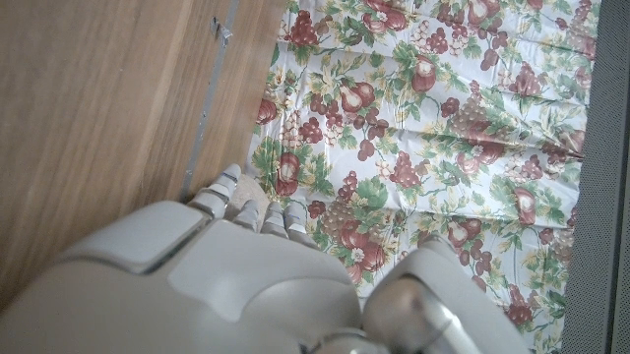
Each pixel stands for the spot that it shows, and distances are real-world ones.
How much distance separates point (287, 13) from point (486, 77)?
54.8cm

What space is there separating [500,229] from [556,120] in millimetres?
326

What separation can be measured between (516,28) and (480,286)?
0.65 m

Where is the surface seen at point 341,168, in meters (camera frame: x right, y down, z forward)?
(0.059, -0.035, 0.527)

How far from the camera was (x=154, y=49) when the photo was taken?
0.523 ft

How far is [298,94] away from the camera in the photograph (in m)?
0.54

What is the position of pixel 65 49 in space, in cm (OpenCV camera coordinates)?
(-12.0, -6.0, 10.4)

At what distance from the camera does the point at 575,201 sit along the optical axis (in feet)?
1.92

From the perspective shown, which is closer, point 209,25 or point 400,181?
point 209,25

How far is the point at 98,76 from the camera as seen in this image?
0.12 metres

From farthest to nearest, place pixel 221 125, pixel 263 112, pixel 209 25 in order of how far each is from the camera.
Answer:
pixel 263 112 > pixel 221 125 > pixel 209 25

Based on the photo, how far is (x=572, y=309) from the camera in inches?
22.91

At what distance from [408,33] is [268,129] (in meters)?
0.43

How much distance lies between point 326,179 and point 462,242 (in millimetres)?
387

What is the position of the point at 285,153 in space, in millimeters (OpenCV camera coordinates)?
(-73, -67, 516)

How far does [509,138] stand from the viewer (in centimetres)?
57.3

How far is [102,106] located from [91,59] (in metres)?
0.02

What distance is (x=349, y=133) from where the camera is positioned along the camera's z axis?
550mm

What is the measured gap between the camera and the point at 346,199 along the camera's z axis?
52.2 cm

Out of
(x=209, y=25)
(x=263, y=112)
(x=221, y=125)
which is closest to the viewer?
(x=209, y=25)

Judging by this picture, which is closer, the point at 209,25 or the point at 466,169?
the point at 209,25

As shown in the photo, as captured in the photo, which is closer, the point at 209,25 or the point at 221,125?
the point at 209,25

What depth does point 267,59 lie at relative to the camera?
0.48m
